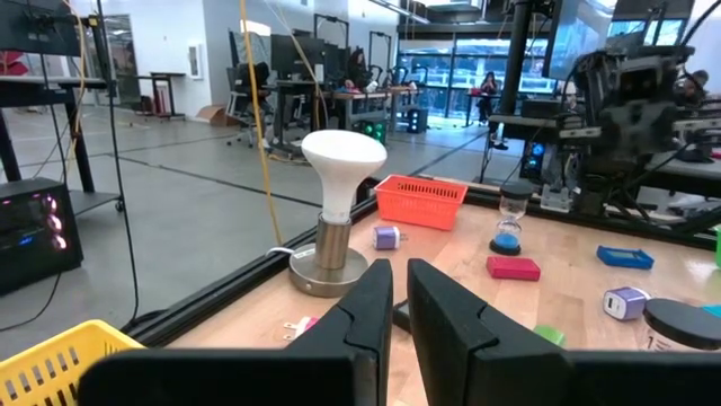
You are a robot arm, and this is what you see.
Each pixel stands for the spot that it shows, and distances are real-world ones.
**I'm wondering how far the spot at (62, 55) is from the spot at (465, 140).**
Roughly 13.1 ft

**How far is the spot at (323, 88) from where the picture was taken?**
Roughly 13.5 ft

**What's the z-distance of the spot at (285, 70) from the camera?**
Roughly 13.1 ft

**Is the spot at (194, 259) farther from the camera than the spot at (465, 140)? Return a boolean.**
False

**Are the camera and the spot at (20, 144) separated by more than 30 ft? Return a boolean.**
False

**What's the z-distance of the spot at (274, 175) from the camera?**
Roughly 12.1 ft

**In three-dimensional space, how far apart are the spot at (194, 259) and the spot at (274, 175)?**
Roughly 5.8 ft

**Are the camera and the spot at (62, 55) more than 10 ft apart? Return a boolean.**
False

